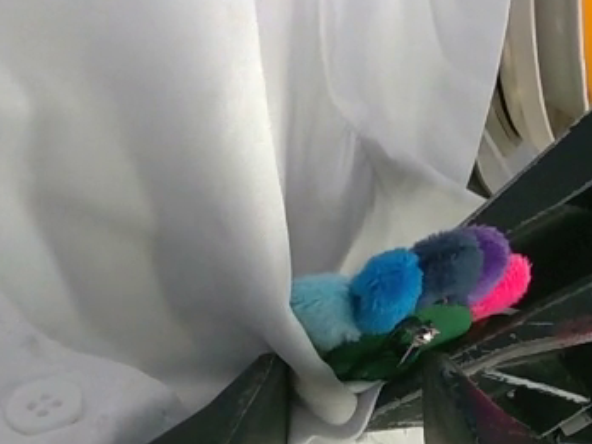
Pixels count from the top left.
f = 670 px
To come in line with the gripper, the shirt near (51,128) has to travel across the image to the right.
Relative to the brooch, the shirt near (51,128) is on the left in the image.
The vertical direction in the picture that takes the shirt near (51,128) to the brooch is down.
